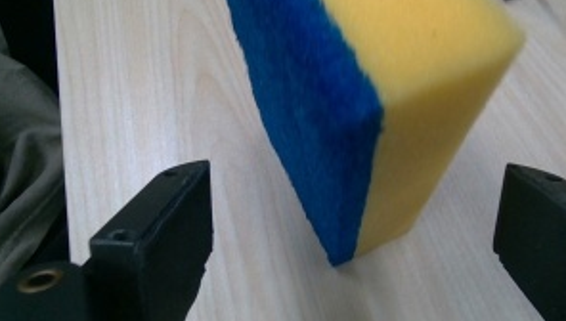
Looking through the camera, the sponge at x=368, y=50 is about 63 millimeters away.
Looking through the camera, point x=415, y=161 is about 87 millimeters away.
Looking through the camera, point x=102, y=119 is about 199 millimeters away.
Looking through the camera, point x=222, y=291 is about 161 millimeters away.
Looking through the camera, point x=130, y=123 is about 196 millimeters away.
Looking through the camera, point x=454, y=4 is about 65 millimeters away.
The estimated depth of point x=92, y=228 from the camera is 178 millimeters.
